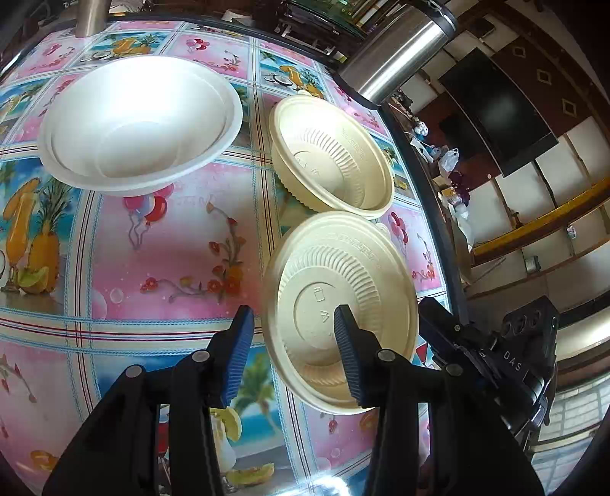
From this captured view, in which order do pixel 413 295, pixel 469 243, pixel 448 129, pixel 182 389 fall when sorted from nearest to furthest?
pixel 182 389
pixel 413 295
pixel 469 243
pixel 448 129

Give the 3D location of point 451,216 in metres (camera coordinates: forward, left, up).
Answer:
(1.519, -1.244, 0.265)

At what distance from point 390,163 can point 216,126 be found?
312 mm

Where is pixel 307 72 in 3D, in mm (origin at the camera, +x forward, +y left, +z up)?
(354, -29, 339)

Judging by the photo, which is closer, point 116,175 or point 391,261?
point 116,175

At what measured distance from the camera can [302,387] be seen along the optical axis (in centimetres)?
11.2

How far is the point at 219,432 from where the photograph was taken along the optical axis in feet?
0.383

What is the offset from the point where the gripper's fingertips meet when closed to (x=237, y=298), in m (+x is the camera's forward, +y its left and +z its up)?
(0.028, 0.038, 0.001)

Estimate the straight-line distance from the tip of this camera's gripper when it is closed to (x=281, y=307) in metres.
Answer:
0.044

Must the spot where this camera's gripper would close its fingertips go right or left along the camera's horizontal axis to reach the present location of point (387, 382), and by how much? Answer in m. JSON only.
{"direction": "right", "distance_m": 0.032}

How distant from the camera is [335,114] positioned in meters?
0.230

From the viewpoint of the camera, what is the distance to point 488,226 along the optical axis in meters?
1.544

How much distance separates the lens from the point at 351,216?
0.173 meters

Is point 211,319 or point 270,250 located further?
point 270,250

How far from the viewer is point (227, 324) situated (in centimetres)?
14.9

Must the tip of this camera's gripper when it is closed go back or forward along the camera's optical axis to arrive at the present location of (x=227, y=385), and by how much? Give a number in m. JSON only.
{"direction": "back", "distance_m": 0.061}

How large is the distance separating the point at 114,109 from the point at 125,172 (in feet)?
0.207

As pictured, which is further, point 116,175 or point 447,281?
point 447,281

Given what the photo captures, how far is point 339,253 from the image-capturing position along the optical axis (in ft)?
0.656

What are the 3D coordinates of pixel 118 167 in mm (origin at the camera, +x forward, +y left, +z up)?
(139, 137, 65)

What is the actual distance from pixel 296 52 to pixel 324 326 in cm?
51.9

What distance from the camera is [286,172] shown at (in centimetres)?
17.9

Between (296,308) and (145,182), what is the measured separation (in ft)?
0.450

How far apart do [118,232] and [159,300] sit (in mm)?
55

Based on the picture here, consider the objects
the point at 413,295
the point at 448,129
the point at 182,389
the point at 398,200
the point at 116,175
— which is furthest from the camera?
the point at 448,129

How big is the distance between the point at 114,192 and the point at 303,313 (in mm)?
155

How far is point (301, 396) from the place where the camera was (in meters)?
0.112
